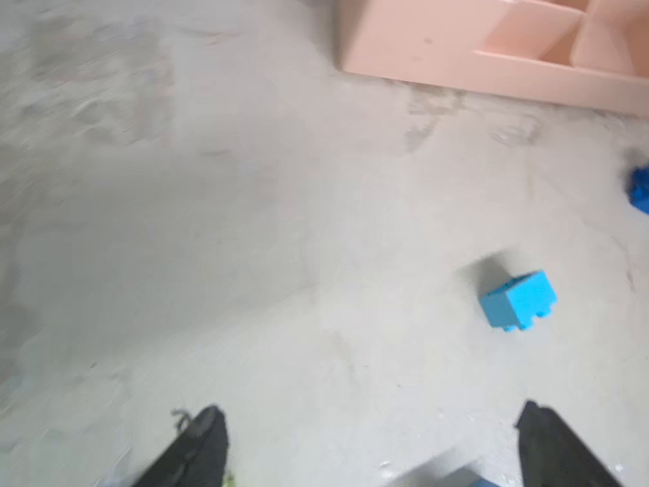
Could you estimate how far the peach file rack at x=495, y=2 is from the camera, in centimeters? Leave out the unit. Answer: 23.4
I'd like the real length of the blue brick at x=521, y=301, please. I need it in centimeters. Leave out the unit. Answer: 4.1
